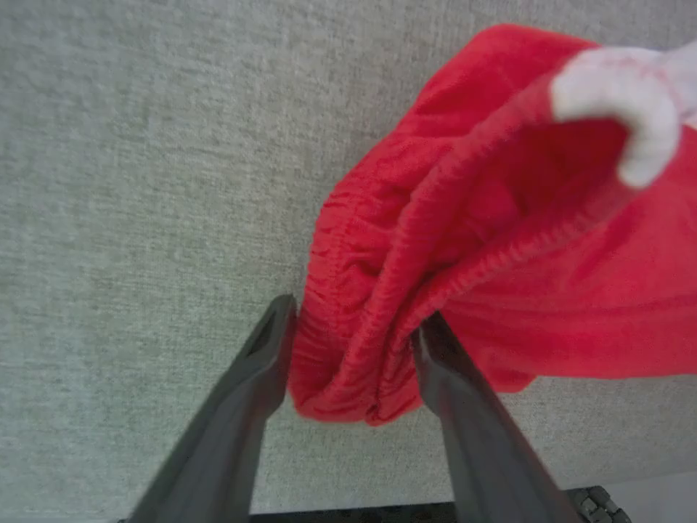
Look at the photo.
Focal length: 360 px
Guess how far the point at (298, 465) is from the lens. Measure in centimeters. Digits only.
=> 13.3
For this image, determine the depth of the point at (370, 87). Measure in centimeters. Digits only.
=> 11.6
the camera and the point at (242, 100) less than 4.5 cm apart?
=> no
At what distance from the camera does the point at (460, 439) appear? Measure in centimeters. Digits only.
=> 6.7
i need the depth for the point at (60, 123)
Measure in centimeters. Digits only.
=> 9.9
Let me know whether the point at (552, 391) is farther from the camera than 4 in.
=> yes
